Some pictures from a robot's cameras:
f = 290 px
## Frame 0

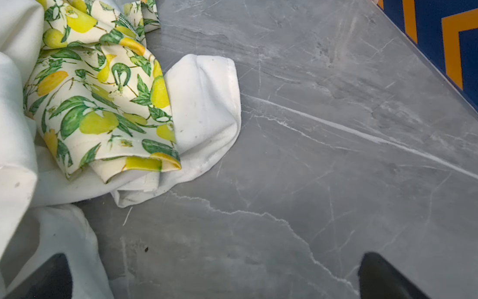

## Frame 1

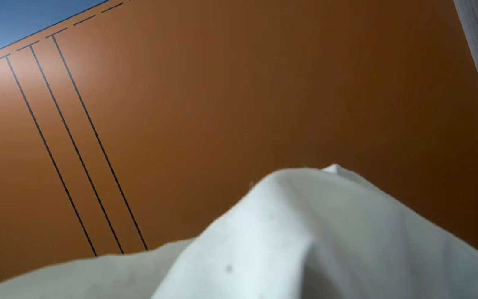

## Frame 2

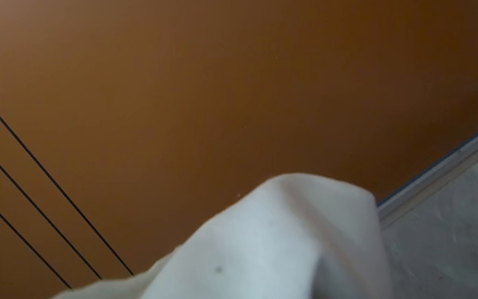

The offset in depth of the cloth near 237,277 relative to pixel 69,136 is -25.3 centimetres.
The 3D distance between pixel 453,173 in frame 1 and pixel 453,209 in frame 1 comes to 5.9 centimetres.
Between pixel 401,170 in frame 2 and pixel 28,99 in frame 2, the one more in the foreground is pixel 28,99 in frame 2.
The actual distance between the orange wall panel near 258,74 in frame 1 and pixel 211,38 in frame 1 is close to 8.9 centimetres.
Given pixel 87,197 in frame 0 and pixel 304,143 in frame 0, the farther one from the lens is pixel 304,143 in frame 0.
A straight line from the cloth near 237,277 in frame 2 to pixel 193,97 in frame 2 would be 29.7 centimetres long.
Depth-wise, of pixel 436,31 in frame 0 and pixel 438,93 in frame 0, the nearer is pixel 438,93 in frame 0.
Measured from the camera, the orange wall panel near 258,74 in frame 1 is 44.6 centimetres away.
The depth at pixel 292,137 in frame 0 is 23.1 centimetres.
